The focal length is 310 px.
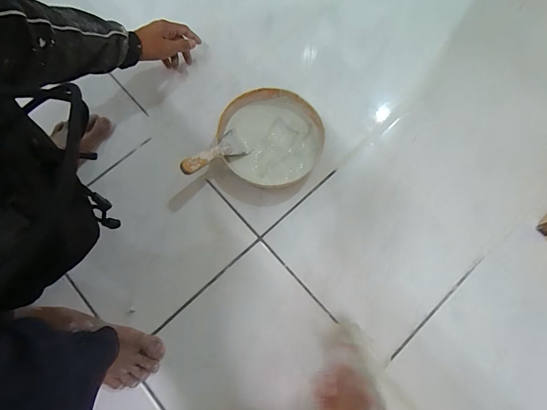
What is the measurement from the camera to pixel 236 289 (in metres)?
0.573

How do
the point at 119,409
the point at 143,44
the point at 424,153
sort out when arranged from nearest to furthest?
the point at 119,409 → the point at 143,44 → the point at 424,153

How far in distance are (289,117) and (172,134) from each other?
9.52 inches

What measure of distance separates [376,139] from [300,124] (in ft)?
0.547

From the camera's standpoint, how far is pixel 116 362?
20.16 inches

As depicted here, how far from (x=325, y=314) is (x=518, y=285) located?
1.153 ft

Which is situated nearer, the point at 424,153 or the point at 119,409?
the point at 119,409

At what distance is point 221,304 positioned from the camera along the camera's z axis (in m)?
0.567

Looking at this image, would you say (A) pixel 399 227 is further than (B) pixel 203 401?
Yes

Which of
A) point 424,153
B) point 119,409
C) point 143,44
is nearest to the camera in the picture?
point 119,409

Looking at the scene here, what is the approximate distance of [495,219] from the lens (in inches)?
23.10

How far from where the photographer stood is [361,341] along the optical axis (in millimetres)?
524

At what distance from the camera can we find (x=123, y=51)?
0.533 m

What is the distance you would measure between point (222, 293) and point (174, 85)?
1.474 ft

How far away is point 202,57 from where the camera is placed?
70.3cm

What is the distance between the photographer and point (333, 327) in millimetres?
536

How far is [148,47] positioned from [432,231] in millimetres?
622

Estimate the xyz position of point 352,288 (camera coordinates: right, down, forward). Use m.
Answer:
(0.143, 0.150, 0.566)

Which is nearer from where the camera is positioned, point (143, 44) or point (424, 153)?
point (143, 44)

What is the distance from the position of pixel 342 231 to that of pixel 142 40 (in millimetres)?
501

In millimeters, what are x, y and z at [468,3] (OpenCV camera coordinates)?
(464, -479, 743)

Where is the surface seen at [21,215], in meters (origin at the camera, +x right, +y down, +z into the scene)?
(-0.193, 0.008, 0.242)

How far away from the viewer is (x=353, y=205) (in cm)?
60.6
